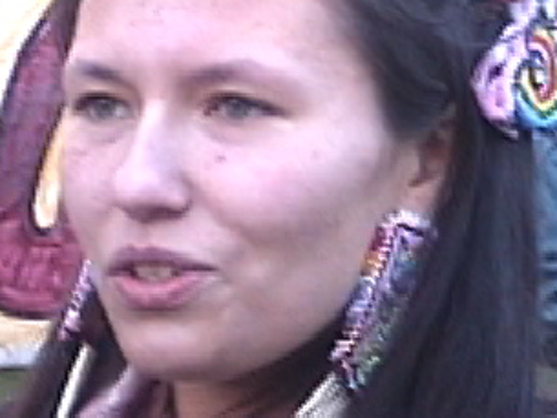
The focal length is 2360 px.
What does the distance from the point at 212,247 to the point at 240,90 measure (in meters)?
0.11

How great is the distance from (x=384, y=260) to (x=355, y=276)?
0.11 ft

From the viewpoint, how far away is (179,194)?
1.63 m

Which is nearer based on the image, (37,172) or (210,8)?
(210,8)

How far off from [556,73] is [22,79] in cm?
609

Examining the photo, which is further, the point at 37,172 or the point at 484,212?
the point at 37,172

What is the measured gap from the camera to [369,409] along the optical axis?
172cm

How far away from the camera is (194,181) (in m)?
1.63

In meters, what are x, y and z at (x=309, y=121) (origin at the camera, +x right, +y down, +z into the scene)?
(0.02, -0.06, 1.66)

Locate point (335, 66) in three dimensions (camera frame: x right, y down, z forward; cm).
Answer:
(4, -10, 169)

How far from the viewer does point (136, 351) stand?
5.49 ft

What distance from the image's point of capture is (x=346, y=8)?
5.59 ft

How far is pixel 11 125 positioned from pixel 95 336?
594cm

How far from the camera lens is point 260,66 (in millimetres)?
1652

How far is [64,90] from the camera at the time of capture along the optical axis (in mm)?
1767

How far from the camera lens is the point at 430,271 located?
1757 millimetres

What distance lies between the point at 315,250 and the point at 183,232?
96 millimetres

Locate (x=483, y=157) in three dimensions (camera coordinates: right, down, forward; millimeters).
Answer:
(156, -39, 1803)

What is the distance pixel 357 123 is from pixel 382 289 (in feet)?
0.41

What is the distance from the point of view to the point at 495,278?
5.84ft

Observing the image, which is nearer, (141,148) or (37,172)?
(141,148)
